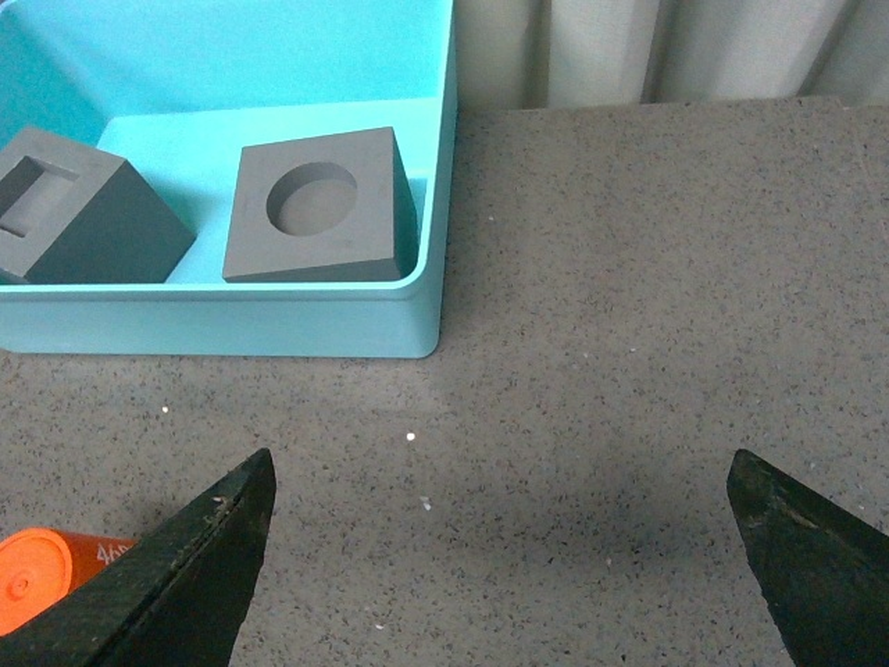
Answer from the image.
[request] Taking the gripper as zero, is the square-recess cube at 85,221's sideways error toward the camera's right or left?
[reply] left
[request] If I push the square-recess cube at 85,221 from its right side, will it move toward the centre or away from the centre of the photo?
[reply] away from the centre
